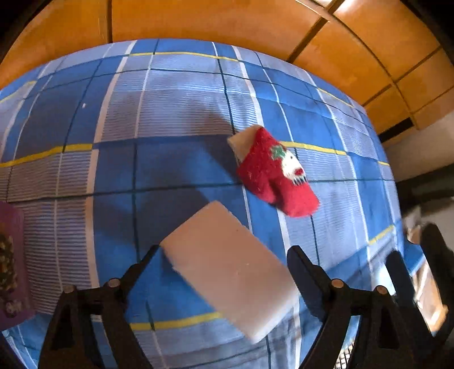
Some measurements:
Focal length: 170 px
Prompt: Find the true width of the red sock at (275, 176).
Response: 50 millimeters

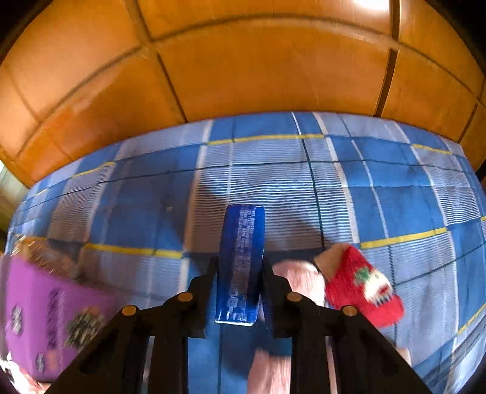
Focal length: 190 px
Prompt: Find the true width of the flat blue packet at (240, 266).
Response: 25 millimeters

